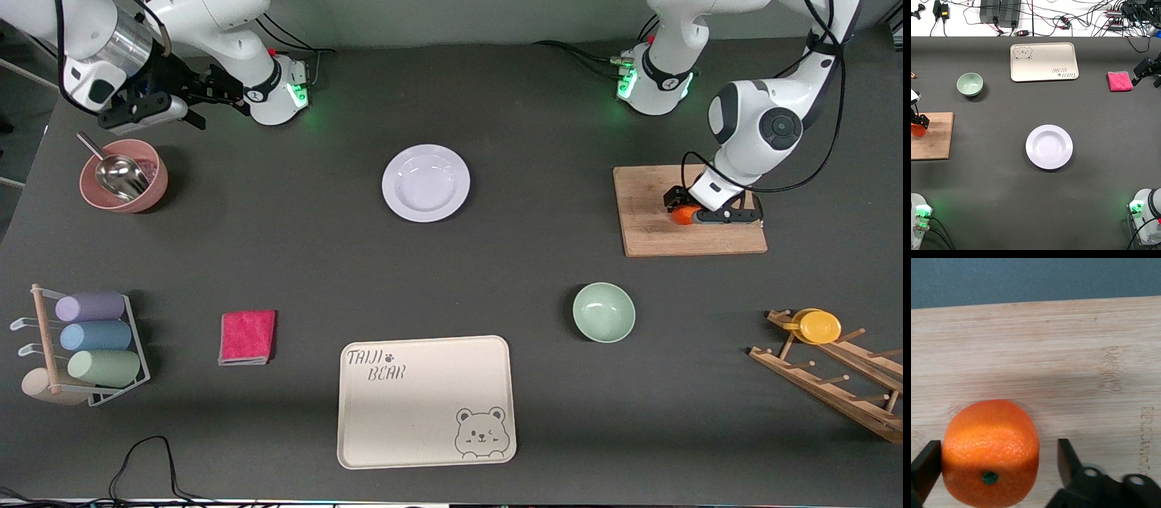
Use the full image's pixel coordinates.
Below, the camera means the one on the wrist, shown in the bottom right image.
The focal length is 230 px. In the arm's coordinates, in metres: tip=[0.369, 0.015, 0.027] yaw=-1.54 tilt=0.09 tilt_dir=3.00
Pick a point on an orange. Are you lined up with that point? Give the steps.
Orange: pixel (990, 452)
Spot straight below the gripper: (1000, 456)
Gap right in the image ~ -0.002 m
Gap up in the image ~ 0.023 m
Image right, in the arm's axes = (cos(yaw), sin(yaw)) = (cos(-1.54), sin(-1.54)) = (0.031, -1.000)
Image up, in the arm's axes = (-sin(yaw), cos(yaw)) = (1.000, 0.031)
Move = gap right * image right + gap up * image up = -0.002 * (0.031, -1.000) + 0.023 * (1.000, 0.031) = (0.023, 0.003) m
Target = tip + move = (0.369, 0.015) + (0.023, 0.003) = (0.392, 0.018) m
Length of the move = sqrt(0.023**2 + 0.003**2) = 0.023 m
Lined up (within 0.02 m)? 0.023 >= 0.02, so no
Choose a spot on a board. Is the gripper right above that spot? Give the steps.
Board: pixel (1072, 358)
Spot straight below the gripper: (1000, 456)
Gap right in the image ~ 0.055 m
Gap up in the image ~ 0.068 m
Image right, in the arm's axes = (cos(yaw), sin(yaw)) = (cos(-1.54), sin(-1.54)) = (0.031, -1.000)
Image up, in the arm's axes = (-sin(yaw), cos(yaw)) = (1.000, 0.031)
Move = gap right * image right + gap up * image up = 0.055 * (0.031, -1.000) + 0.068 * (1.000, 0.031) = (0.070, -0.053) m
Target = tip + move = (0.369, 0.015) + (0.070, -0.053) = (0.439, -0.038) m
Length of the move = sqrt(0.070**2 + (-0.053)**2) = 0.088 m
Lined up (within 0.02 m)? 0.088 >= 0.02, so no
